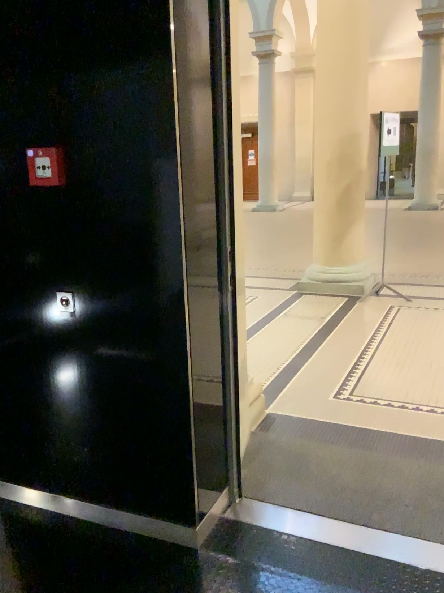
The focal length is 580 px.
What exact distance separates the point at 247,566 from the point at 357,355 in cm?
246

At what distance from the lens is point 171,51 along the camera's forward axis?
72.4 inches

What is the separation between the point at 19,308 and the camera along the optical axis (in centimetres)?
232

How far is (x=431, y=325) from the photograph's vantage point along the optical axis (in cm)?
490

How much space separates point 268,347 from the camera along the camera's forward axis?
4593 mm

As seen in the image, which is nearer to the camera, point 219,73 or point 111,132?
point 111,132

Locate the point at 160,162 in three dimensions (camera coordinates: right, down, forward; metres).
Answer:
(-0.21, -0.44, 1.91)

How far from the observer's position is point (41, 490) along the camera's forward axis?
254 cm

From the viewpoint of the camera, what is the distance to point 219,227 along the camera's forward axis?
2.24 metres

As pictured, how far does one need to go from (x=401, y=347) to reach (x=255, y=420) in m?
1.68

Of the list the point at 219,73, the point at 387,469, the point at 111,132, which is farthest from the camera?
the point at 387,469

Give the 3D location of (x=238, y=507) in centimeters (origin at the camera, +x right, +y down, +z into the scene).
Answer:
(7, 90, 246)

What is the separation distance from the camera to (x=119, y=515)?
2.36 metres

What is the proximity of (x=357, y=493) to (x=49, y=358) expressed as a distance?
147 cm

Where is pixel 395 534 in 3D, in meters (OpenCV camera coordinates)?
(0.69, 0.94, 2.27)

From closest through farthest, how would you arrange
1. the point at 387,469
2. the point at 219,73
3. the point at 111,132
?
1. the point at 111,132
2. the point at 219,73
3. the point at 387,469

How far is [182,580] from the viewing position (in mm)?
2066

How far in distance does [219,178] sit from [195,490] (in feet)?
4.06

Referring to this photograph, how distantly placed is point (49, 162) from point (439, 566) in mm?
2025

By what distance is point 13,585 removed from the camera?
2.08m

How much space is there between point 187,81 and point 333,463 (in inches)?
74.5

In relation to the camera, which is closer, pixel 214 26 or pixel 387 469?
pixel 214 26
